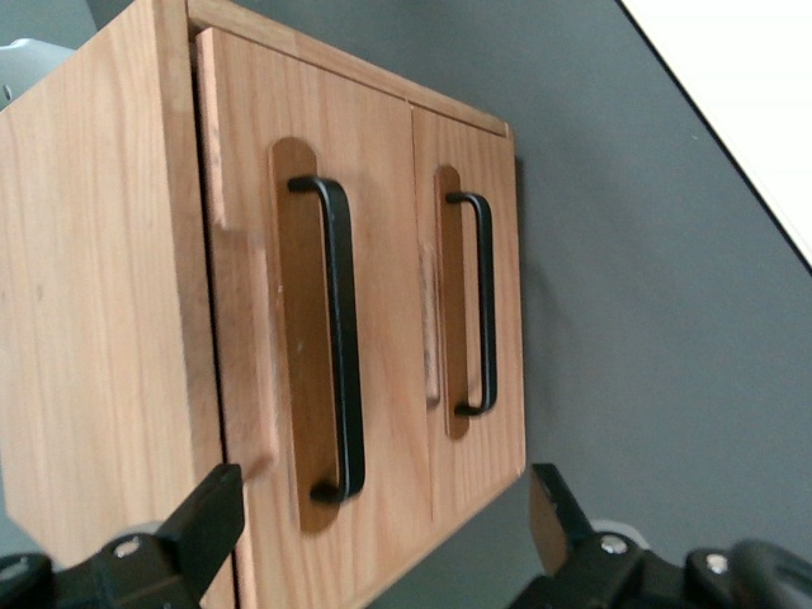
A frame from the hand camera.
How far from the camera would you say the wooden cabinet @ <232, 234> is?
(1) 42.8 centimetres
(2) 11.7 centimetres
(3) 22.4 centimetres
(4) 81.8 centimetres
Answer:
(3) 22.4 centimetres
